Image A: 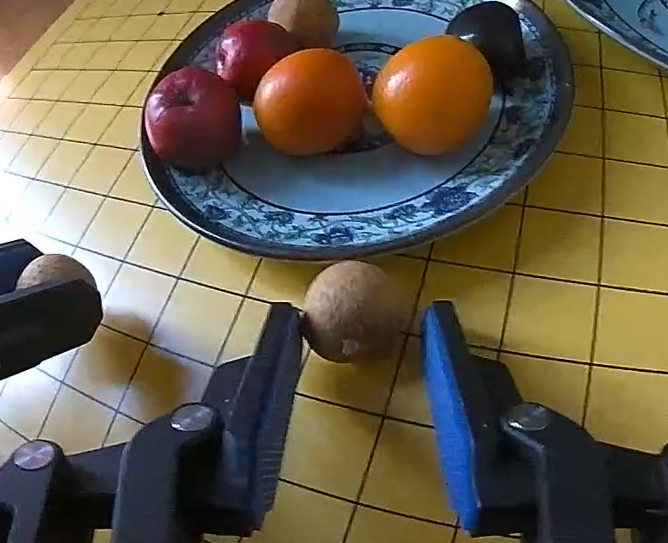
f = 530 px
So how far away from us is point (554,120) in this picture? 14 cm
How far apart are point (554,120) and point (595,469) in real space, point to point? 11 cm
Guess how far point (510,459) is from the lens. 8 cm
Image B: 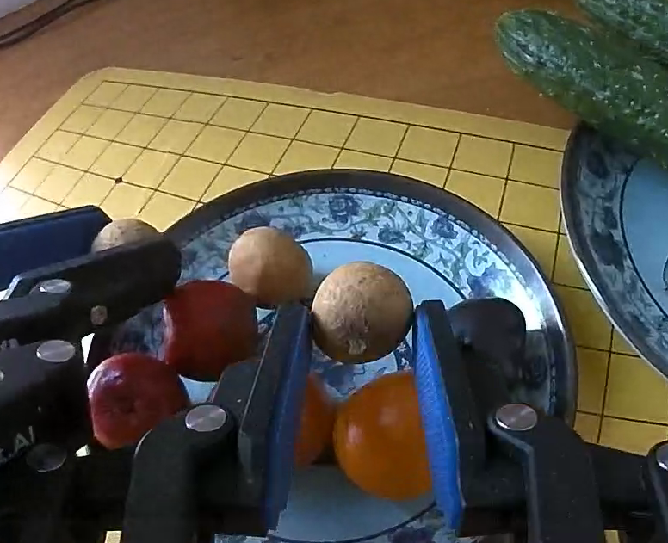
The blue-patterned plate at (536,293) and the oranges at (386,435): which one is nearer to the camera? The oranges
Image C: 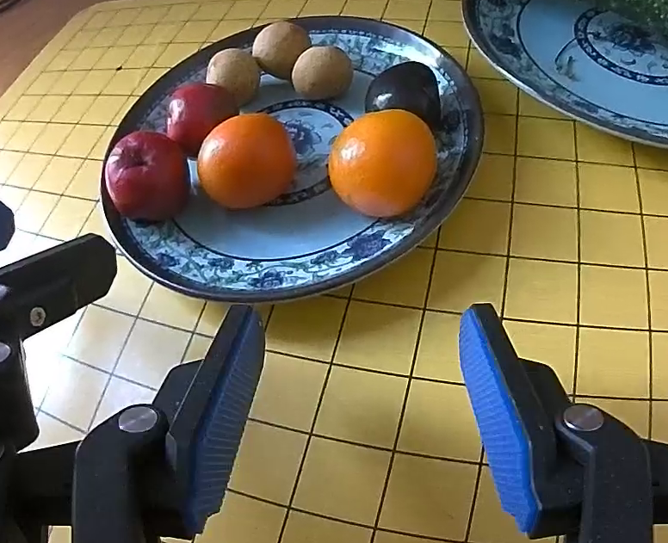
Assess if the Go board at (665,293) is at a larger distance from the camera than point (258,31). No
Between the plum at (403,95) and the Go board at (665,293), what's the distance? 11 cm
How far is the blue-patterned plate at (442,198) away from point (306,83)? 8 cm
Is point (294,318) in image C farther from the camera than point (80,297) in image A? Yes
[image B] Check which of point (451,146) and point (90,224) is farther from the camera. Point (451,146)
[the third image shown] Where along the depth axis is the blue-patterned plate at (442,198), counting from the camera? 16 cm
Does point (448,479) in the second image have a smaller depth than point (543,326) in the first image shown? Yes
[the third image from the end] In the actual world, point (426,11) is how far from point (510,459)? 18 cm
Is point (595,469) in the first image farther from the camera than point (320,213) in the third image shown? No
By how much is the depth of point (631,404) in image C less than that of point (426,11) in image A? 6 cm
